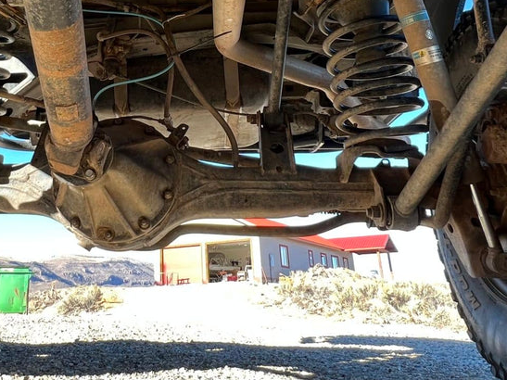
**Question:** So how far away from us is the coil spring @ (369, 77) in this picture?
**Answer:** 141.1 centimeters.

